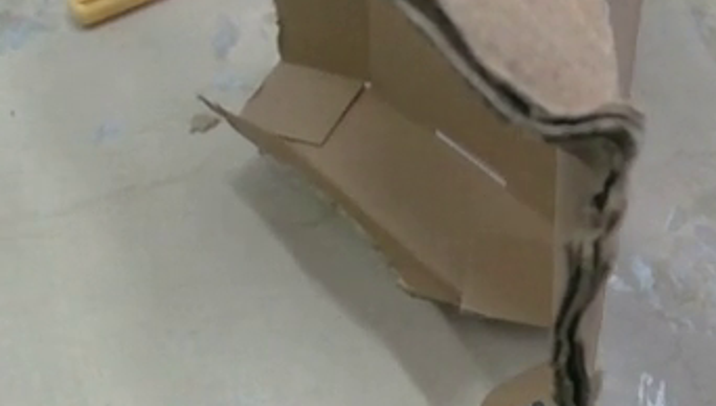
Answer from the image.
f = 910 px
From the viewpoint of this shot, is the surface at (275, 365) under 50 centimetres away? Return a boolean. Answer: true
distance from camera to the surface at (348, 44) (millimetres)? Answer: 529 millimetres
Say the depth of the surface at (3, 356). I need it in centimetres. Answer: 44.5 centimetres
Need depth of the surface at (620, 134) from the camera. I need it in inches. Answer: 2.7 inches
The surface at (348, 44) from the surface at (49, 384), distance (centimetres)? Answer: 23.2 centimetres
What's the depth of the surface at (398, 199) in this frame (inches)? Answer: 18.9 inches
